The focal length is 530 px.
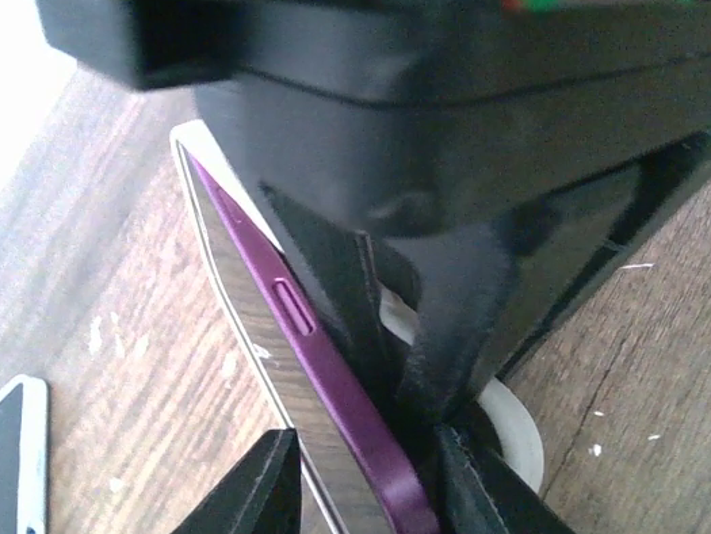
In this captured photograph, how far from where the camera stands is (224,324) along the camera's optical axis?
9.13 inches

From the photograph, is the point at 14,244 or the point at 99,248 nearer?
the point at 99,248

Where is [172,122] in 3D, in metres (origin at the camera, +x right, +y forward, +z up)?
(-0.114, 0.332, 0.090)

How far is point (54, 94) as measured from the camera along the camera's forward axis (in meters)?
0.490

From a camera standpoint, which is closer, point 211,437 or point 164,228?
point 211,437

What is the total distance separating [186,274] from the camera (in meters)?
0.262

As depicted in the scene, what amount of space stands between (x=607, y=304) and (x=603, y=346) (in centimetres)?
1.2

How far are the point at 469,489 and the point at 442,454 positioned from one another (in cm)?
1.2

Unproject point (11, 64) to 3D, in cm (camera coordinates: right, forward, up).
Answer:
(-29.9, 46.1, 17.6)

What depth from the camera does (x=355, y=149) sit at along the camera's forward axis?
1.33 inches

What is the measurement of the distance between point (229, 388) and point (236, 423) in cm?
1.6

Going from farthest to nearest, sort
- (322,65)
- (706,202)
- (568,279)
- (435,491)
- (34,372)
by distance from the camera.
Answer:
1. (34,372)
2. (706,202)
3. (435,491)
4. (568,279)
5. (322,65)

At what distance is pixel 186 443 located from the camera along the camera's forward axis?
21.7 centimetres

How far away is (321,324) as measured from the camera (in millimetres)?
105

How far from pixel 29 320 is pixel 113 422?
0.141 metres

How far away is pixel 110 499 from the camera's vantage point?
0.232 metres

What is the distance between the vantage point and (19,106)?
47.5cm

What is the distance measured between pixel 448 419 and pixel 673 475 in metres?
0.071

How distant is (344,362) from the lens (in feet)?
0.324

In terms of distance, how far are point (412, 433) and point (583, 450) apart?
0.063 metres

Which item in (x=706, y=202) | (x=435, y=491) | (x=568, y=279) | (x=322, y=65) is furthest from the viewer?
(x=706, y=202)

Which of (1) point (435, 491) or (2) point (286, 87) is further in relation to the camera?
(1) point (435, 491)

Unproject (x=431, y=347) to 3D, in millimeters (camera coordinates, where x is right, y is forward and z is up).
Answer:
(10, 69, -11)
